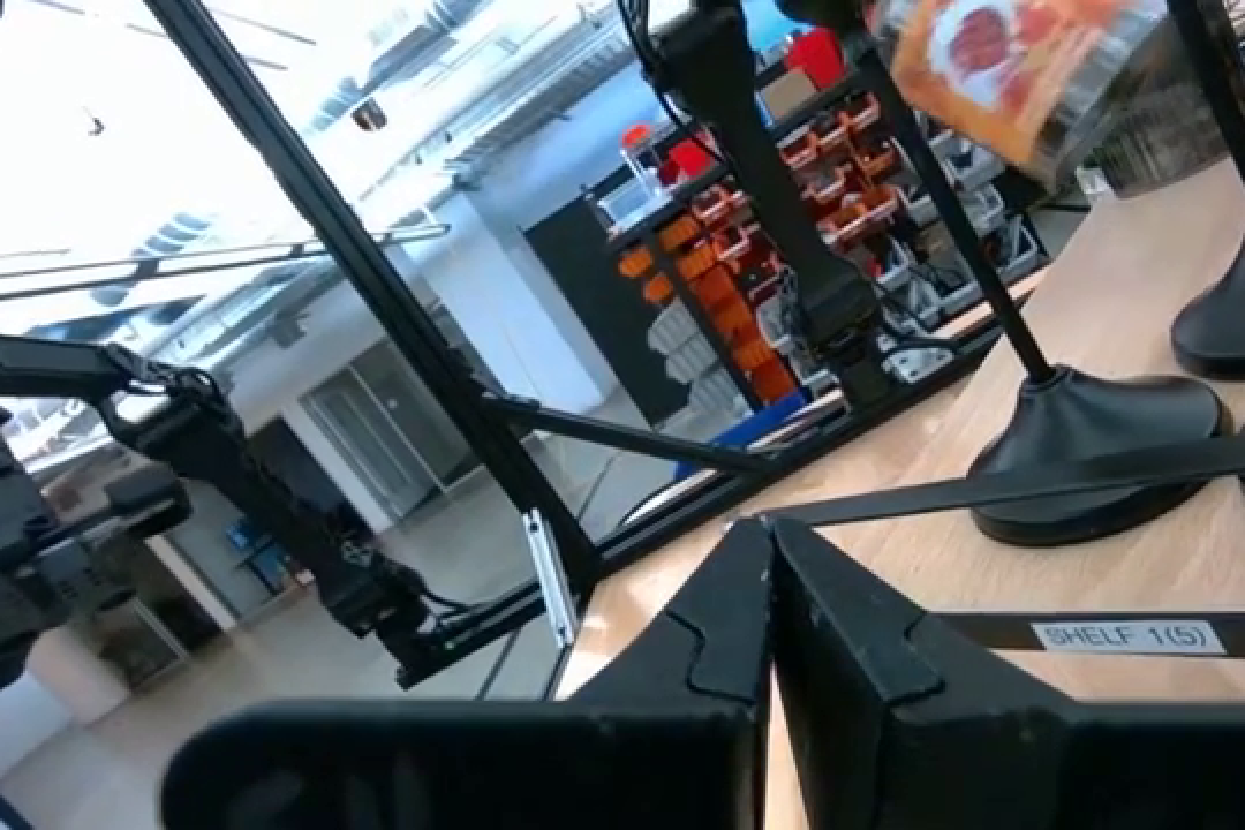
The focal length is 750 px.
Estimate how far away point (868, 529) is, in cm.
26.2
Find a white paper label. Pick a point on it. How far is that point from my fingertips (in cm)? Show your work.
Where the fingertips would meet: at (764, 546), depth ≈ 10.9 cm
White paper label: at (1140, 635), depth ≈ 15.7 cm
Ahead = object depth - fingertip depth = 15.7 - 10.9 = 4.8 cm
Right of the fingertips ≈ 8.5 cm
Down from the fingertips ≈ 2.7 cm
Total distance = √(ahead² + right² + down²) = √(4.8² + 8.5² + 2.7²) = 10.1 cm
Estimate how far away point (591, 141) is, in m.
5.16
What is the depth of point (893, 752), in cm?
5.5
